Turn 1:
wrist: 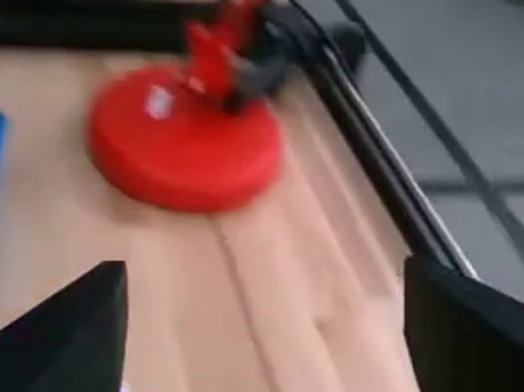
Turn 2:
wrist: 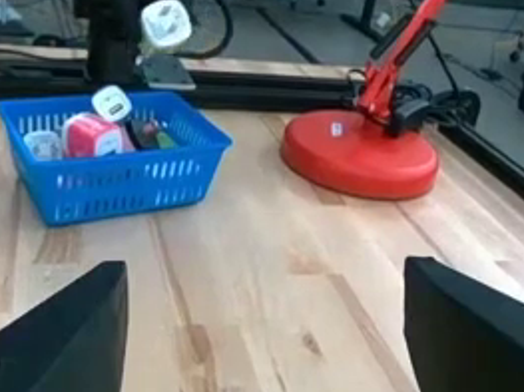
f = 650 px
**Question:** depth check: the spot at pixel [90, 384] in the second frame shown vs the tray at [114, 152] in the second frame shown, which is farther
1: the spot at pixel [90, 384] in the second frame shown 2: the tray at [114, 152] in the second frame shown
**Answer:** 2

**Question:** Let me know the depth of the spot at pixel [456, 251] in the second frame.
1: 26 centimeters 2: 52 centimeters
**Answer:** 2

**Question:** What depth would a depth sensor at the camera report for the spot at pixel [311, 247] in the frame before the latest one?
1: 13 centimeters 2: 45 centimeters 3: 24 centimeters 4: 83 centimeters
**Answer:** 2

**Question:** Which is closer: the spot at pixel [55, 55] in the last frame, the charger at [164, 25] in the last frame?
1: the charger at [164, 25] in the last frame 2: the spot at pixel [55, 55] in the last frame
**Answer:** 1

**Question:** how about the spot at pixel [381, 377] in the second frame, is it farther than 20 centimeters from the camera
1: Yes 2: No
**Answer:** 1

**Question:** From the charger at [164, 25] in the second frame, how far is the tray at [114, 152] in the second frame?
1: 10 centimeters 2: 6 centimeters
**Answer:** 1

